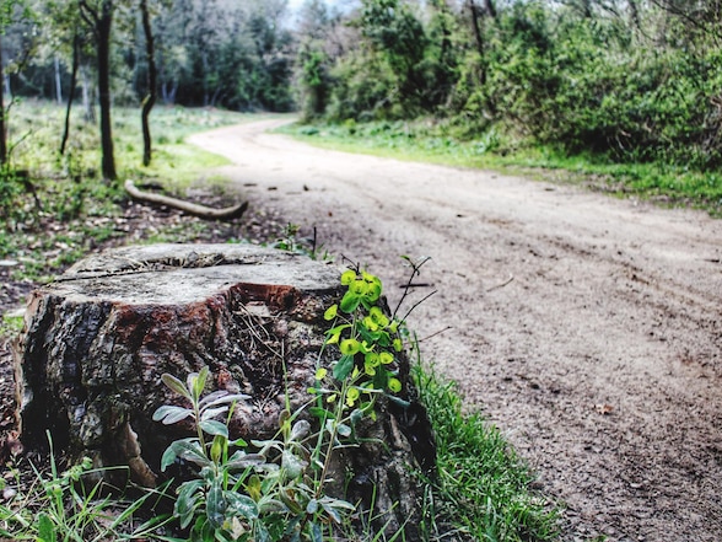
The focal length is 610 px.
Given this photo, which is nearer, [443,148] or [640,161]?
[640,161]

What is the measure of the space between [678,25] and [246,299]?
10069mm

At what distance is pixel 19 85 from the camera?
4474cm

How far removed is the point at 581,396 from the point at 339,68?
25.4 meters

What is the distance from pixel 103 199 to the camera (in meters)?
8.53

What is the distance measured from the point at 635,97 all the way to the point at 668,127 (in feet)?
3.41

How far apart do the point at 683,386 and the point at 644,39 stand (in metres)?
9.54

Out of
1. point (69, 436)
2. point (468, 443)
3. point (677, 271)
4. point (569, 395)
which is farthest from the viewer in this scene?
point (677, 271)

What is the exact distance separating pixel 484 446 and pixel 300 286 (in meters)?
1.16

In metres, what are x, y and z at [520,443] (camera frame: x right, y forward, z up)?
(0.80, 3.04, -0.86)

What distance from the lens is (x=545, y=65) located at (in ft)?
40.0

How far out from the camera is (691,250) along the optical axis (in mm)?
5603

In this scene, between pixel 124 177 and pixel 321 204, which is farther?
pixel 124 177

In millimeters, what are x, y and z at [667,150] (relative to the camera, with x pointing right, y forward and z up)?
(4738, 9373, 1861)

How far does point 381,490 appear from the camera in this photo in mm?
2064

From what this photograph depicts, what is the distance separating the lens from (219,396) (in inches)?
76.7

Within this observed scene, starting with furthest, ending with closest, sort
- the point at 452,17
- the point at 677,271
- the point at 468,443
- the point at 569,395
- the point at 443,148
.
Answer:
the point at 452,17
the point at 443,148
the point at 677,271
the point at 569,395
the point at 468,443

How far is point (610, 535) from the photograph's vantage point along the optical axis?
2402mm

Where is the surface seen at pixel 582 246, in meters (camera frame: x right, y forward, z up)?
(2.16, 5.92, 0.24)

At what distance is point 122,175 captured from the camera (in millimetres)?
10665

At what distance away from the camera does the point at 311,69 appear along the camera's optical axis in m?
28.8

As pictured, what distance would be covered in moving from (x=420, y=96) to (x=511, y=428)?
18.5 meters

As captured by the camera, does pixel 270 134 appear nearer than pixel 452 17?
No
